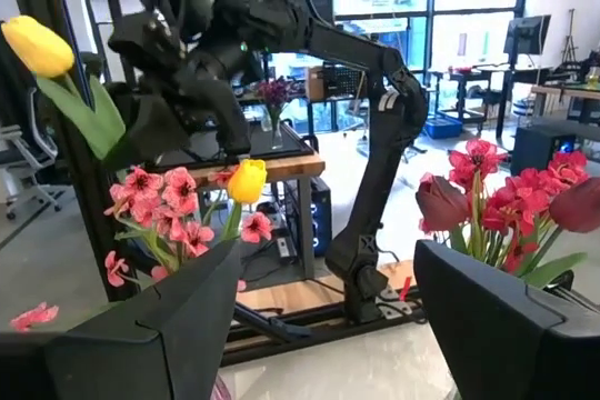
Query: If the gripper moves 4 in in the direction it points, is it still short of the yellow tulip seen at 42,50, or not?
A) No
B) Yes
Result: B) Yes
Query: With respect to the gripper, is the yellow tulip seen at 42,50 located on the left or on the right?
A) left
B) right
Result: A) left
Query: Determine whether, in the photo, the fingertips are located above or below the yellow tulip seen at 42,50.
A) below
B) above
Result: A) below
